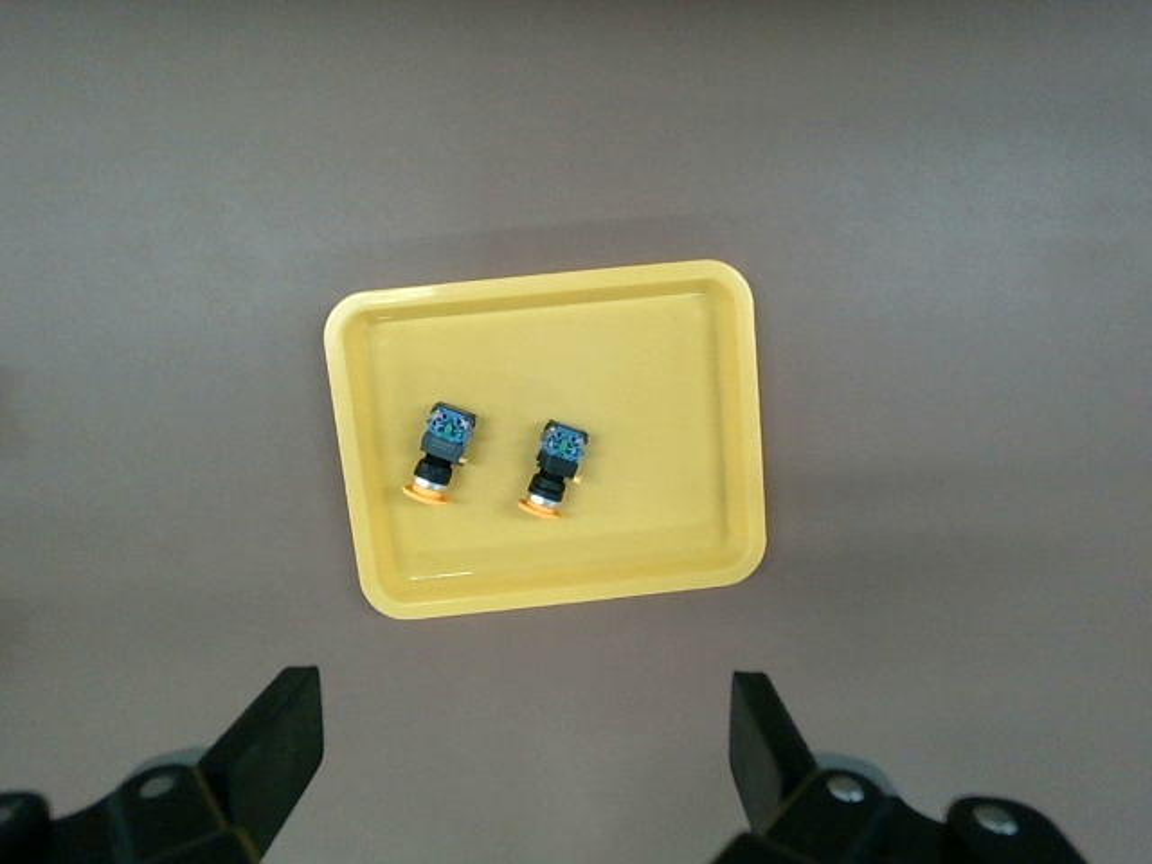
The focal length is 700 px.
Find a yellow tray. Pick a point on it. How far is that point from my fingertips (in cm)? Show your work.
Where the fingertips would meet: pixel (534, 688), depth ≈ 16.4 cm
Yellow tray: pixel (638, 355), depth ≈ 57.1 cm
Ahead = object depth - fingertip depth = 57.1 - 16.4 = 40.7 cm
Right of the fingertips ≈ 5.8 cm
Down from the fingertips ≈ -12.5 cm
Total distance = √(ahead² + right² + down²) = √(40.7² + 5.8² + (-12.5)²) = 43.0 cm
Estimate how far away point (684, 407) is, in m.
0.579
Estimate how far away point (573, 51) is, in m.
0.535
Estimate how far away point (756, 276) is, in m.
0.566
